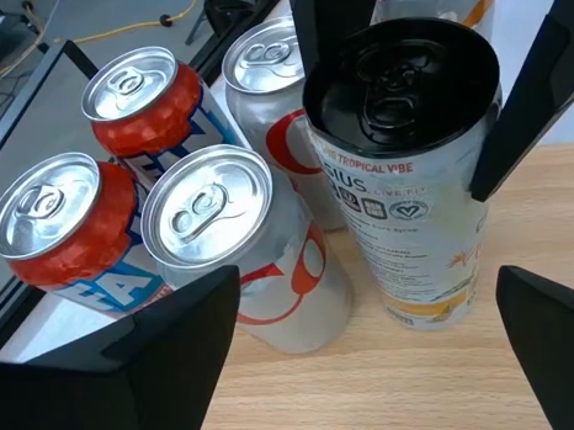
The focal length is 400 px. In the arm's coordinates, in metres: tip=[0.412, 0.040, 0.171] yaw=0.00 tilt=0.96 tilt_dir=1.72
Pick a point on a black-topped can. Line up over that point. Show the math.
Black-topped can: pixel (405, 171)
Going straight down, the gripper lands at: (399, 379)
Error right in the image ≈ 0.015 m
Error up in the image ≈ 0.022 m
Image right, in the arm's axes = (cos(yaw), sin(yaw)) = (cos(0.00), sin(0.00)) = (1.000, 0.000)
Image up, in the arm's axes = (-sin(yaw), cos(yaw)) = (0.000, 1.000)
Move = error right × image right + error up × image up = 0.015 × (1.000, 0.000) + 0.022 × (0.000, 1.000) = (0.015, 0.022) m
New position = tip + move = (0.412, 0.040) + (0.015, 0.022) = (0.427, 0.062) m
Distance to move = √(0.015² + 0.022²) = 0.027 m
Lined up before moving (within 0.02 m)? 0.027 ≥ 0.02, so no
